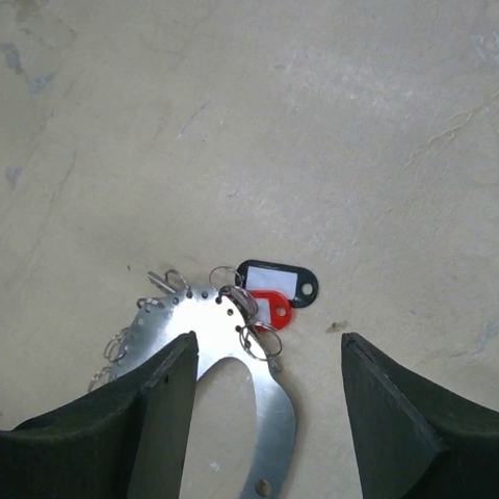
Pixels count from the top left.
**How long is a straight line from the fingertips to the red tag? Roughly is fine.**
Around 95mm

